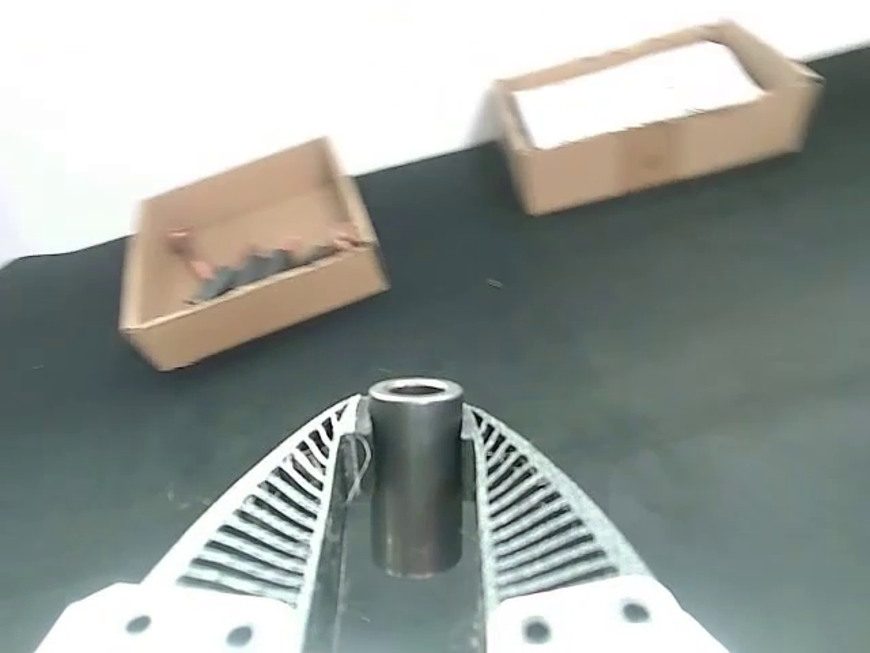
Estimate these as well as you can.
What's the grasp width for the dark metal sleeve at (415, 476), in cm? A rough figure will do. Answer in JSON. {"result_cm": 2}
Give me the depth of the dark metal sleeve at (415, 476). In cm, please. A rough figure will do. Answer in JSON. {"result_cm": 12}
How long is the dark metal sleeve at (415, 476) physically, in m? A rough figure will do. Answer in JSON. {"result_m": 0.04}
